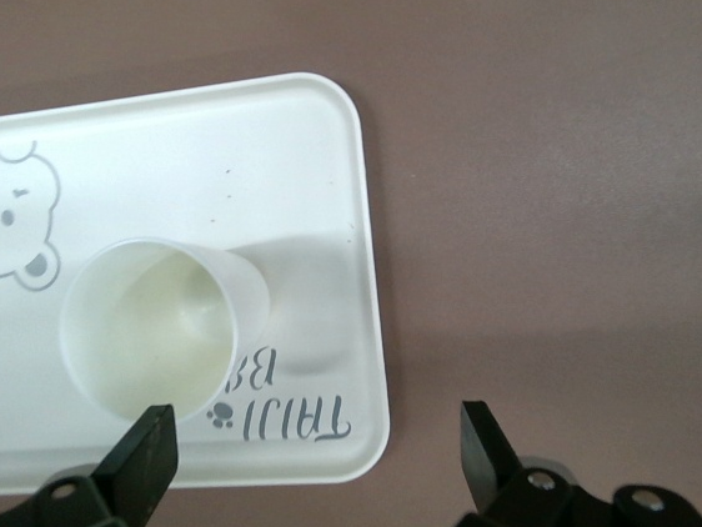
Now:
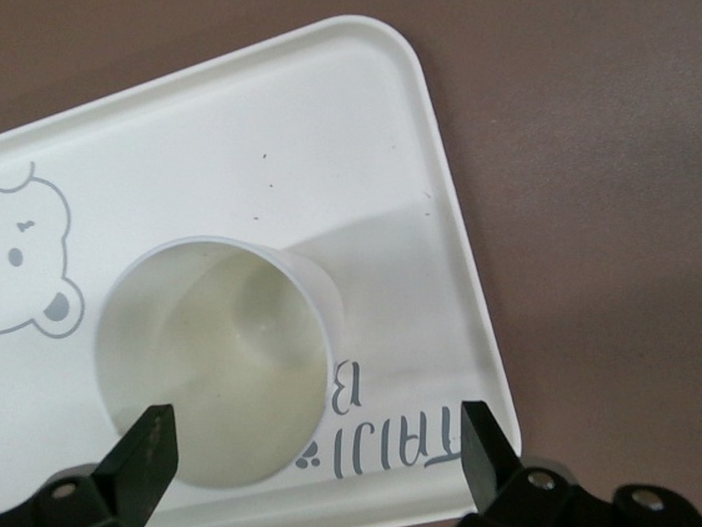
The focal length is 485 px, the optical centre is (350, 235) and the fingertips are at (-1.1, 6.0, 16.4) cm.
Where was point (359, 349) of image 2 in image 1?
[277, 339]
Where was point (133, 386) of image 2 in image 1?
[90, 342]
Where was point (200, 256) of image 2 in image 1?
[158, 248]
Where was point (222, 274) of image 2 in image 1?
[177, 262]
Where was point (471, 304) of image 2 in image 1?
[369, 319]
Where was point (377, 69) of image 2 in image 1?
[328, 118]
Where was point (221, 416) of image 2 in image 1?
[155, 373]
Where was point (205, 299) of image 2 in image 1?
[160, 280]
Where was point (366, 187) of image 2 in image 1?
[304, 211]
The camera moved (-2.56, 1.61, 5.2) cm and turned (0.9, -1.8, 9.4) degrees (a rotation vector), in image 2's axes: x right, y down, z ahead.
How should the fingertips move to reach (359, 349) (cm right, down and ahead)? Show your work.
Match in image 1: (277, 339)
Lens distortion: small
With the camera's turn undone = (277, 339) rotated by (-0.9, 1.8, -9.4) degrees = (311, 356)
Shift in x = 311 - 359 = -48 px
Pixels from centre = 311 - 350 = -39 px
Depth = (focal length × move right - pixels from centre × move ahead) / shift = (485 × (-2.56) - (-39) × 5.2) / (-48) = (-1241.6 - (-202.8)) / (-48) = -1038.8 / (-48) = 21.6 cm
Right of the camera = (x - centre x) × depth / focal length = (359 - 350) × 21.6 / 485 = 0.4 cm
Down from the camera = (y - centre y) × depth / focal length = (349 - 235) × 21.6 / 485 = 5.1 cm
From the fingertips = (right, down, depth) - fingertips = (0.4, 5.1, 21.6) - (-1.1, 6.0, 16.4) = (1.5, -0.9, 5.2) cm
If I closed now, would that point be between the fingertips? no
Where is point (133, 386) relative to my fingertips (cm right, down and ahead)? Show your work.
Match in image 1: (90, 342)
Lens distortion: small
With the camera's turn undone = (90, 342) rotated by (-0.9, 1.8, -9.4) degrees = (129, 388)
Shift in x = 129 - 133 = -4 px, too small to triangulate
Depth ≈ 16.1 cm
Right of the camera = (x - centre x) × depth / focal length = (133 - 350) × 16.1 / 485 = -7.2 cm
Down from the camera = (y - centre y) × depth / focal length = (386 - 235) × 16.1 / 485 = 5.0 cm
From the fingertips = (right, down, depth) - fingertips = (-7.2, 5.0, 16.1) - (-1.1, 6.0, 16.4) = (-6.1, -1.0, -0.3) cm
If I closed now, would that point be between the fingertips? no
